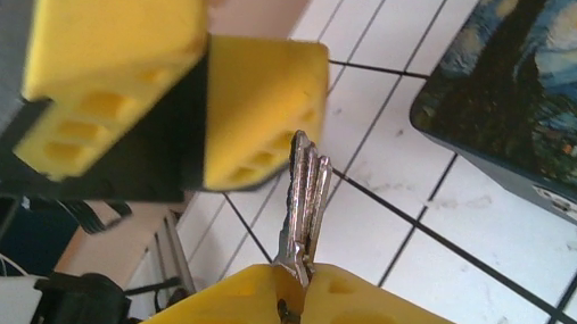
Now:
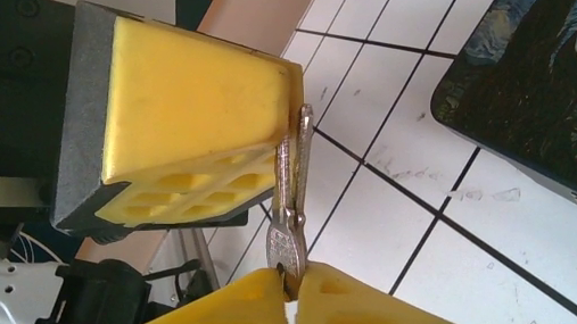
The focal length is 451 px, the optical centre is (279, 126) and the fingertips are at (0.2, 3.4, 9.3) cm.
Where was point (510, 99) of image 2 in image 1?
[480, 106]
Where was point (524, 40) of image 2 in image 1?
[491, 54]
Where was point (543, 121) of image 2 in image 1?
[508, 123]
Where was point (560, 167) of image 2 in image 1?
[523, 162]
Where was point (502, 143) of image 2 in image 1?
[473, 144]
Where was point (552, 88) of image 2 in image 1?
[516, 95]
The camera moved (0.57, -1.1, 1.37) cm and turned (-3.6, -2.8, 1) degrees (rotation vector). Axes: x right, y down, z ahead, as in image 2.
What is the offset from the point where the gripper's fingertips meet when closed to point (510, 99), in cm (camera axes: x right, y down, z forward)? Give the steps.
Same point in image 1: (480, 106)
Lens distortion: small
Without the rotation = (480, 106) rotated by (3.6, 2.8, -1) degrees = (508, 73)
Parallax in y = 73 - 99 = -26 px
Pixels from centre = 73 - 126 = -53 px
Depth = (focal length * move down - pixels from centre * move ahead) / parallax = (451 * (-1.1) - (-53) * 1.37) / (-26) = (-496.1 - (-72.61)) / (-26) = -423.49 / (-26) = 16.3 cm
Right of the camera = (x - centre x) * depth / focal length = (510 - 279) * 16.3 / 451 = 8.3 cm
Down from the camera = (y - centre y) * depth / focal length = (99 - 126) * 16.3 / 451 = -1.0 cm
From the fingertips = (right, down, depth) - fingertips = (8.3, -1.0, 16.3) - (0.2, 3.4, 9.3) = (8.1, -4.4, 7.0) cm
Between the fingers? no
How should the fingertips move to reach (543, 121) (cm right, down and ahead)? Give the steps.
Same point in image 1: (508, 123)
Lens distortion: small
Without the rotation = (508, 123) rotated by (3.6, 2.8, -1) degrees = (537, 90)
Parallax in y = 90 - 121 = -31 px
Pixels from centre = 90 - 126 = -36 px
Depth = (focal length * move down - pixels from centre * move ahead) / parallax = (451 * (-1.1) - (-36) * 1.37) / (-31) = (-496.1 - (-49.32)) / (-31) = -446.78 / (-31) = 14.4 cm
Right of the camera = (x - centre x) * depth / focal length = (543 - 279) * 14.4 / 451 = 8.4 cm
Down from the camera = (y - centre y) * depth / focal length = (121 - 126) * 14.4 / 451 = -0.2 cm
From the fingertips = (right, down, depth) - fingertips = (8.4, -0.2, 14.4) - (0.2, 3.4, 9.3) = (8.2, -3.6, 5.1) cm
Between the fingers? no
